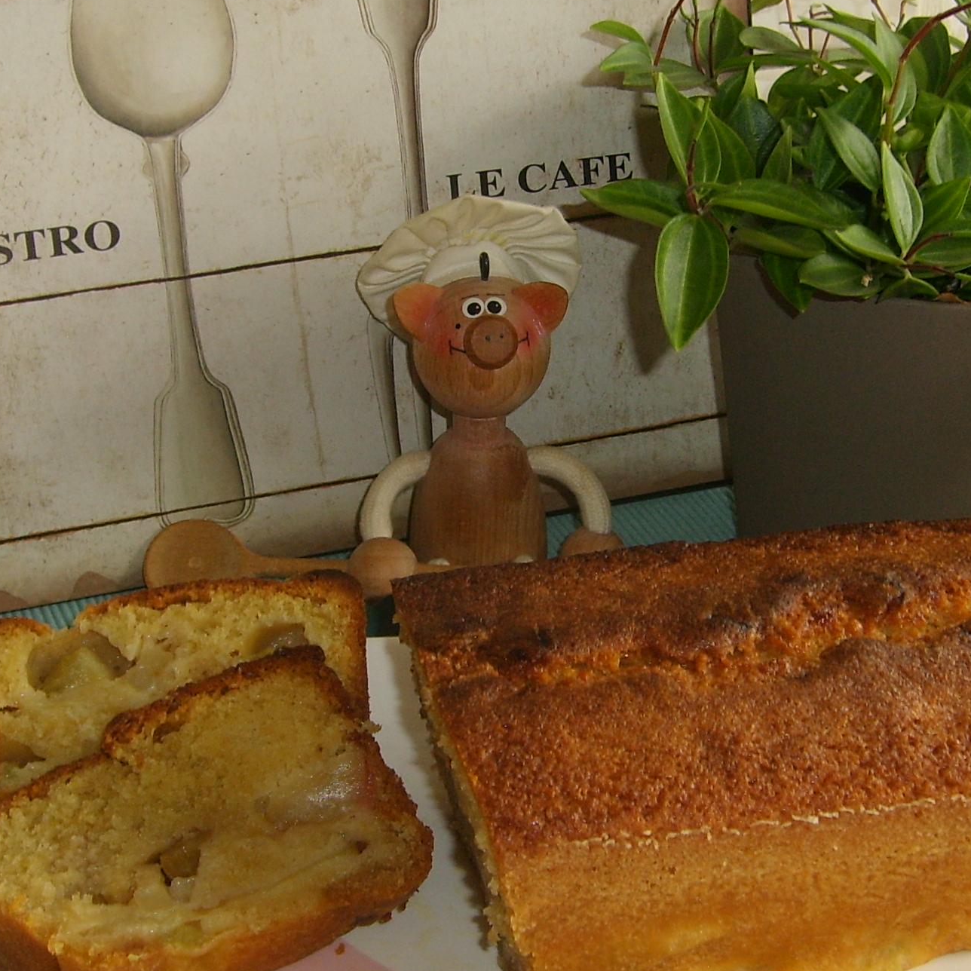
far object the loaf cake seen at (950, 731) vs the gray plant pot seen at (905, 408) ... the gray plant pot
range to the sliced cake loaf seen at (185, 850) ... 508 mm
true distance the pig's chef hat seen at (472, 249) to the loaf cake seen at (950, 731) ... 174 mm
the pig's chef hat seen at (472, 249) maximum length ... 52 mm
